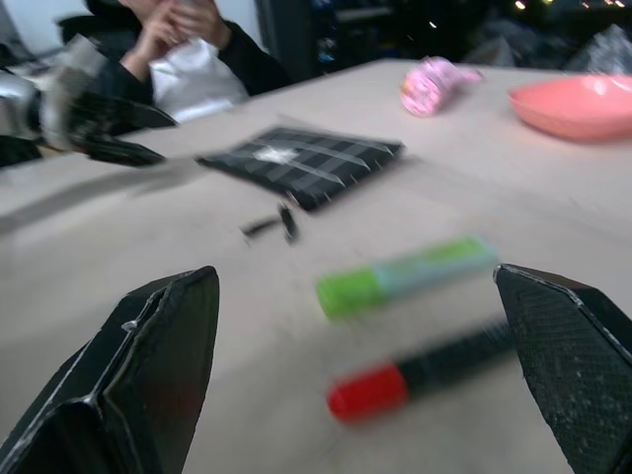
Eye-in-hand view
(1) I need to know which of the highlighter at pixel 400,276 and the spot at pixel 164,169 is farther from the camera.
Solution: the spot at pixel 164,169
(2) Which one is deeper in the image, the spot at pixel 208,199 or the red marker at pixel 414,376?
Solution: the spot at pixel 208,199
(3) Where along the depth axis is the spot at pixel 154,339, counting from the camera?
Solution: 6.5 centimetres
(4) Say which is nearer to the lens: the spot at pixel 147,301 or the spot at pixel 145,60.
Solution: the spot at pixel 147,301
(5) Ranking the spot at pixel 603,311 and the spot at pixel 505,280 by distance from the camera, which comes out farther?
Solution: the spot at pixel 505,280
